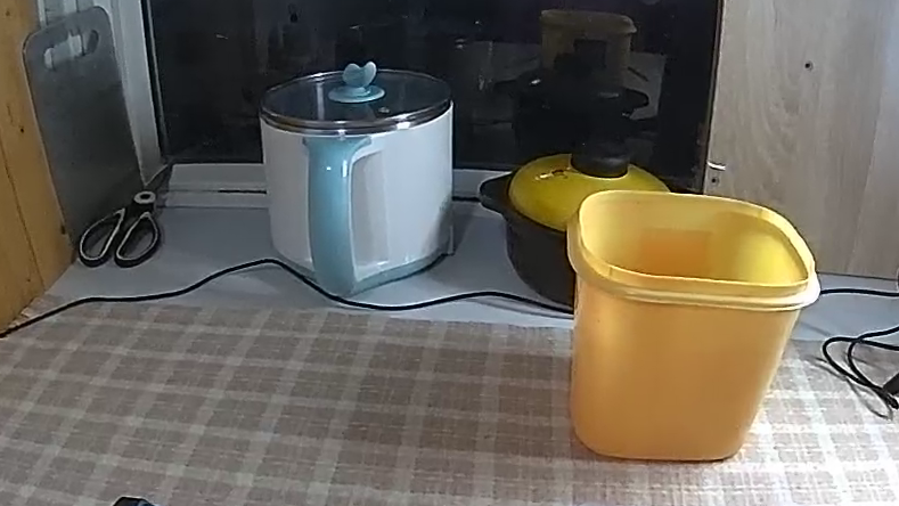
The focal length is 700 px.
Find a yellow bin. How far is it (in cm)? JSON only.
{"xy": [685, 332], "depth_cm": 37.0}
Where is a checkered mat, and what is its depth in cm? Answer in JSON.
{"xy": [337, 458], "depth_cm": 44.1}
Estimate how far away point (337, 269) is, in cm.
55.3
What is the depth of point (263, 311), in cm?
57.9
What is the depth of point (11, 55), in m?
0.52
